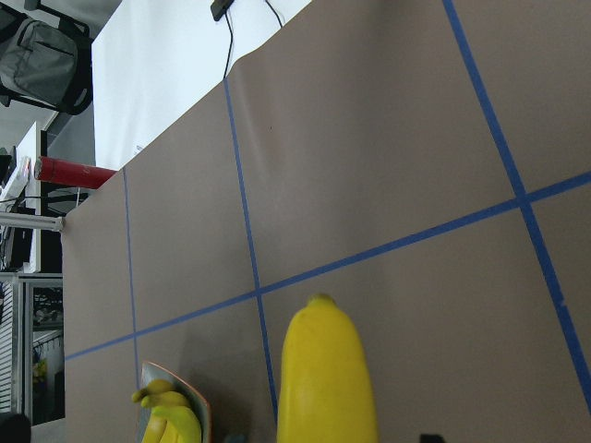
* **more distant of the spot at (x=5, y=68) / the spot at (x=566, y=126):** spot at (x=5, y=68)
